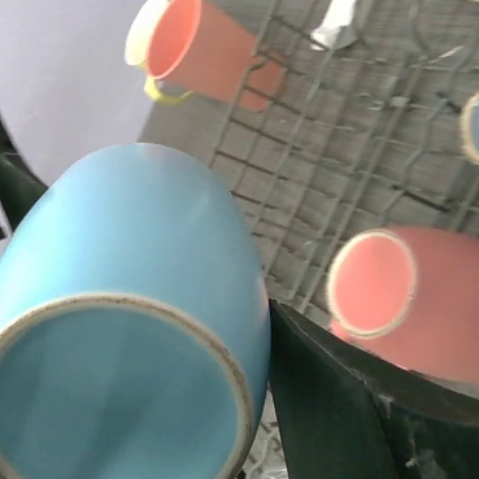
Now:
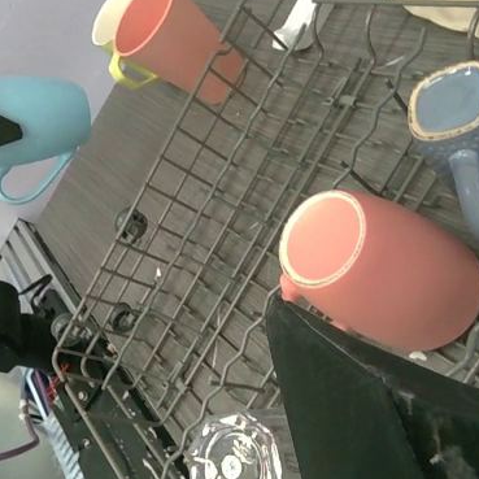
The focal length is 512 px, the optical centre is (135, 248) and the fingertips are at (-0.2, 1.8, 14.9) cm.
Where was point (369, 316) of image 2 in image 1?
[437, 357]
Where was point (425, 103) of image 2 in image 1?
out of view
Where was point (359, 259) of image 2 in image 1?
[414, 307]
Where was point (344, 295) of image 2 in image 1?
[403, 342]
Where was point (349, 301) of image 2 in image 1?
[410, 347]
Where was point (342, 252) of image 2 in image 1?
[393, 301]
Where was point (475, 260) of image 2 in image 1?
out of view
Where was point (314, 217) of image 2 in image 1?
[360, 261]
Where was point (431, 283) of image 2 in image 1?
out of view
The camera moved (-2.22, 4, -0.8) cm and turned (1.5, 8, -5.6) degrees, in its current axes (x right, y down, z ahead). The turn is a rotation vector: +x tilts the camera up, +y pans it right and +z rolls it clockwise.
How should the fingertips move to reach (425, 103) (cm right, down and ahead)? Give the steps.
Match in image 1: out of view, so can't triangulate
Estimated depth: about 27.9 cm
Right of the camera: about 16.0 cm
Down from the camera: about -8.0 cm
Offset = (right, down, depth) - fingertips = (16.0, -8.0, 27.9) - (-0.2, 1.8, 14.9) = (16.2, -9.8, 13.0) cm
Between the fingers? no
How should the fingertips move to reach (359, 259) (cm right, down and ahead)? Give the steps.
Match in image 1: (414, 307)
Lens distortion: small
Without the rotation = (414, 307) rotated by (-1.5, -8, 5.6) degrees = (321, 339)
Shift in y = 339 - 259 = 80 px
Pixels from centre = 339 - 248 = 91 px
Depth = (focal length * move down - pixels from centre * move ahead) / shift = (512 * 4 - 91 * (-0.8)) / 80 = (2048 - (-72.8)) / 80 = 2120.8 / 80 = 26.5 cm
Right of the camera = (x - centre x) * depth / focal length = (359 - 135) * 26.5 / 512 = 11.6 cm
Down from the camera = (y - centre y) * depth / focal length = (259 - 248) * 26.5 / 512 = 0.6 cm
Offset = (right, down, depth) - fingertips = (11.6, 0.6, 26.5) - (-0.2, 1.8, 14.9) = (11.8, -1.2, 11.6) cm
Between the fingers? no
